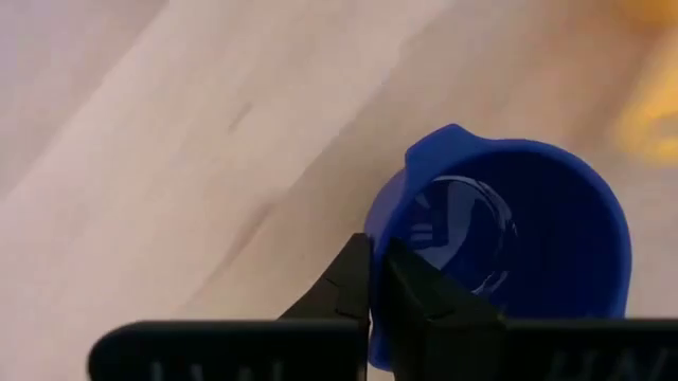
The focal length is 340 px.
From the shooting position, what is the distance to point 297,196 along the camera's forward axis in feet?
0.488

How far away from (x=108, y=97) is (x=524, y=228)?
0.592 feet

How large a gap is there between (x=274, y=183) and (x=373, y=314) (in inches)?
3.06

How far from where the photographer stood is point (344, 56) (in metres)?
0.149

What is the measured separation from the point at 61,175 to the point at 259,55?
0.100 metres

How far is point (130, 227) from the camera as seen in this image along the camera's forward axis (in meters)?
0.148

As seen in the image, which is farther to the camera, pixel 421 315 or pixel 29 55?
pixel 29 55

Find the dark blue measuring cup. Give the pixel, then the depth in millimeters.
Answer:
[509, 238], 135 millimeters

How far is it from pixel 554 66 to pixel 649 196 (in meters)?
0.072

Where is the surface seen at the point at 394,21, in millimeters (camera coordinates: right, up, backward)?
(23, 76, -150)

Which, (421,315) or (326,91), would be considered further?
(326,91)

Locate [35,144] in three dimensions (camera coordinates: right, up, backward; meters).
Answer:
(-0.133, 0.022, -0.147)

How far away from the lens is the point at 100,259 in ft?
0.484

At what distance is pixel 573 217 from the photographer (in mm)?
113

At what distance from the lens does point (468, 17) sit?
0.492ft

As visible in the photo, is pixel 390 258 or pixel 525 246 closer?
pixel 390 258

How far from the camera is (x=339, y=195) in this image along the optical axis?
14.9 centimetres

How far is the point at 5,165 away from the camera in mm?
147
